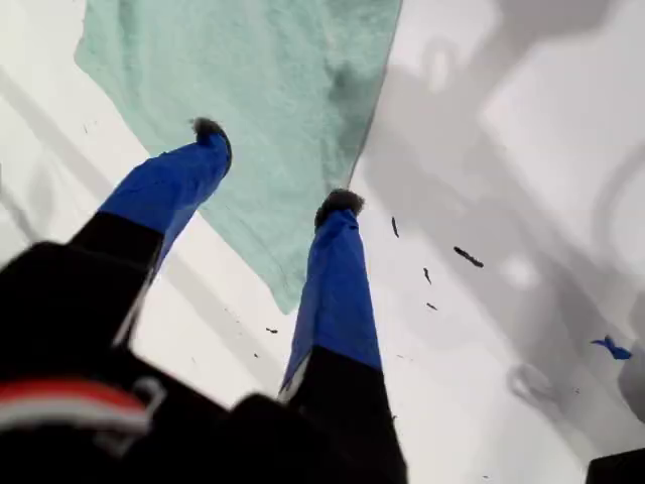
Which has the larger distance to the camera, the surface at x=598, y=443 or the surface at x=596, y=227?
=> surface at x=598, y=443
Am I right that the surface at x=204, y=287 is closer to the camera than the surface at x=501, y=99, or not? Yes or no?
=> no
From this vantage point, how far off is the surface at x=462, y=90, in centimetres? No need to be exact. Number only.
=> 20
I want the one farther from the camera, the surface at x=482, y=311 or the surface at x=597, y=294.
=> surface at x=482, y=311
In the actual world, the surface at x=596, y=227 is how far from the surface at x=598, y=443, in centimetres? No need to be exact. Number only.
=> 10
